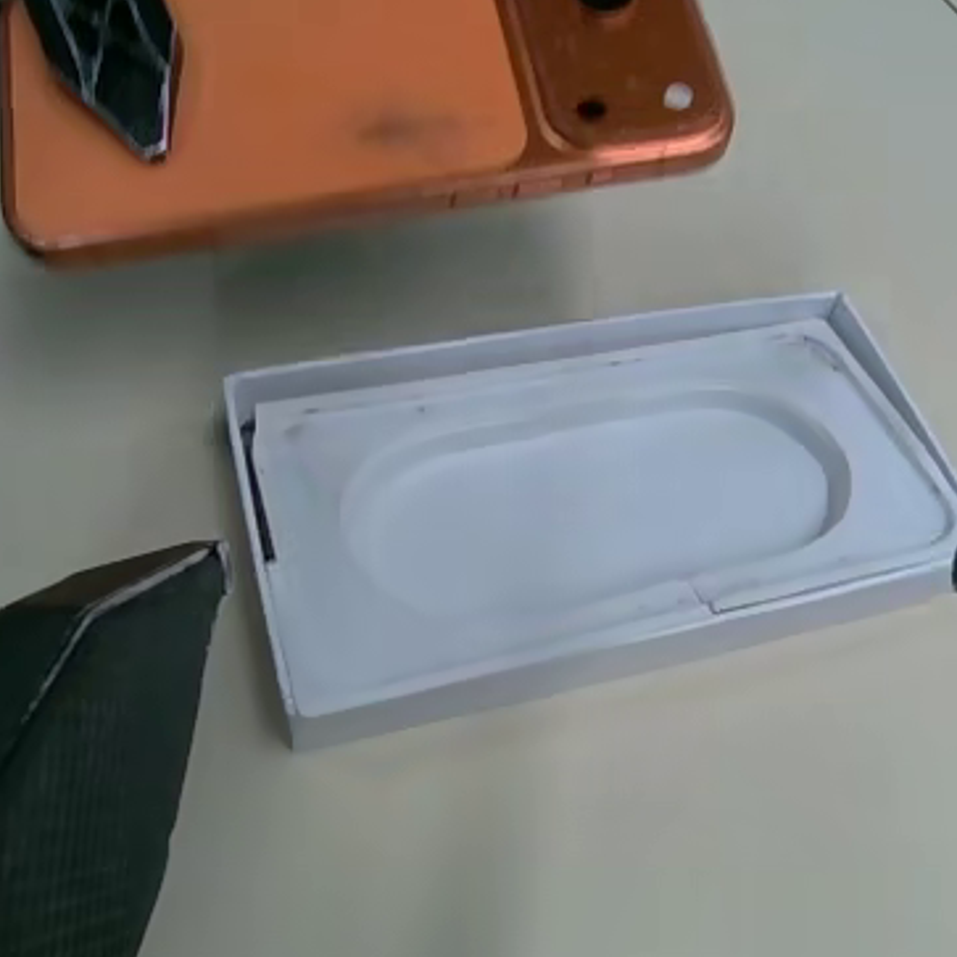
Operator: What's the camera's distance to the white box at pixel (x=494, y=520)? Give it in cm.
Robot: 27.4 cm
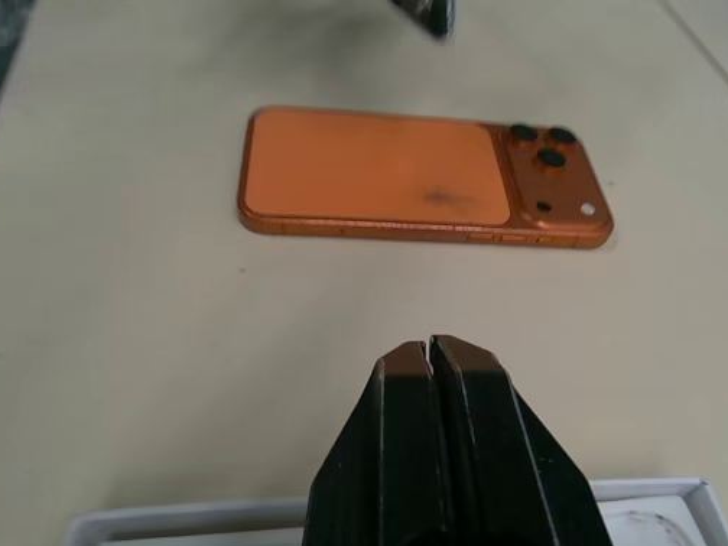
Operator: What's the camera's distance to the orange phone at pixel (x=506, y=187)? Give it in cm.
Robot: 25.5 cm
